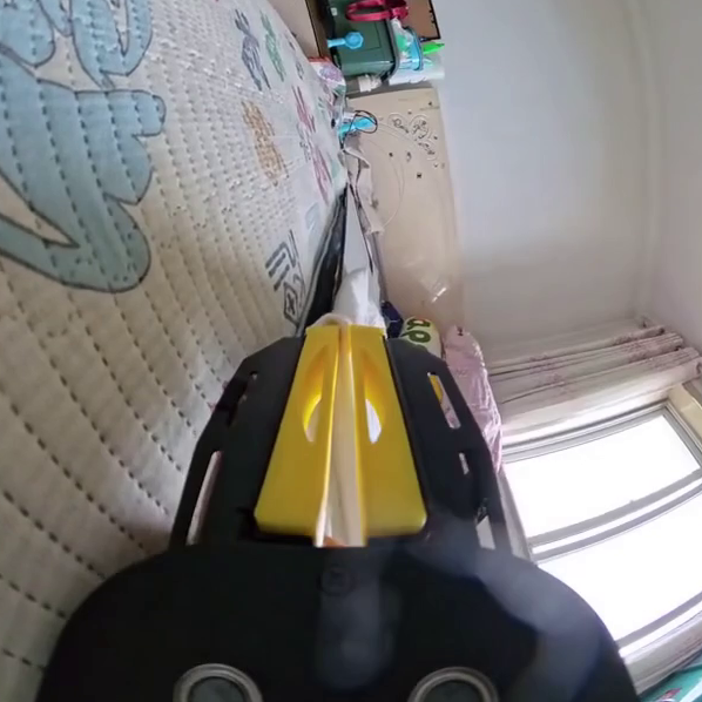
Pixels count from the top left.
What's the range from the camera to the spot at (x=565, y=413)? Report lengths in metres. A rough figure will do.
~2.32 metres
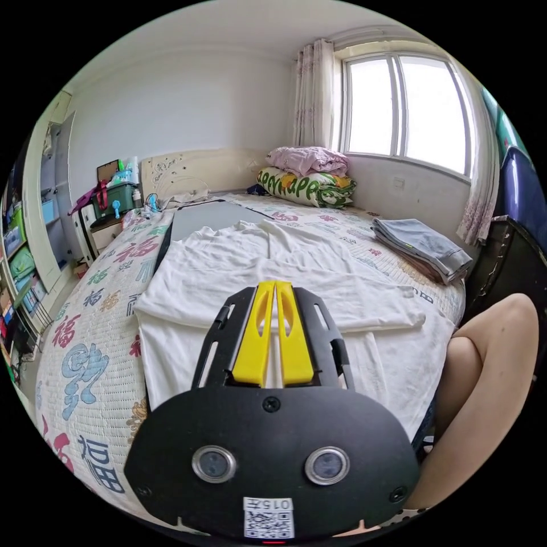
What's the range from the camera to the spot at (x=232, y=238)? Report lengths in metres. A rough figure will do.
~0.64 metres
